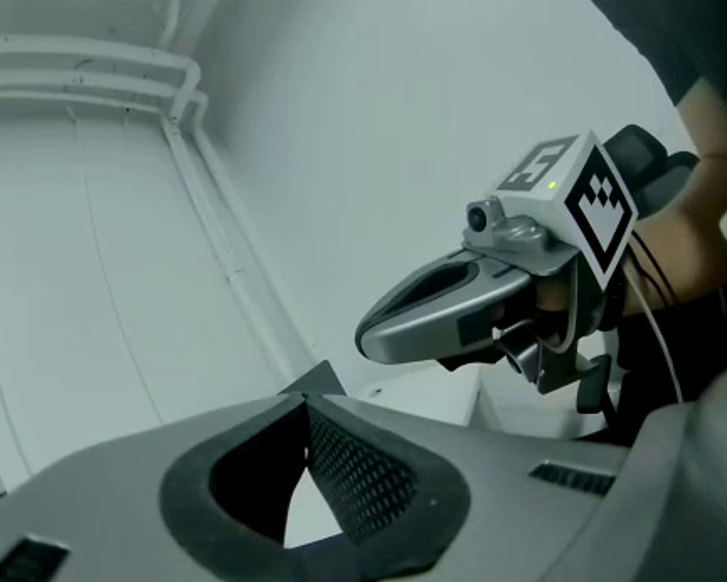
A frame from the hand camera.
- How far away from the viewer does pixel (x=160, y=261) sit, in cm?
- Approximately 86 cm.
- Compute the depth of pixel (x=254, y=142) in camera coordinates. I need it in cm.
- That's 134 cm.
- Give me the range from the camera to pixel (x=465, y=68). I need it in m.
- Its depth is about 0.82 m.
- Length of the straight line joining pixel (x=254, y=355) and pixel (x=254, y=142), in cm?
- Close to 129 cm.
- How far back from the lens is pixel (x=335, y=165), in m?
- Roughly 1.17 m.
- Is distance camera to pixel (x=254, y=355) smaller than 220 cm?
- Yes
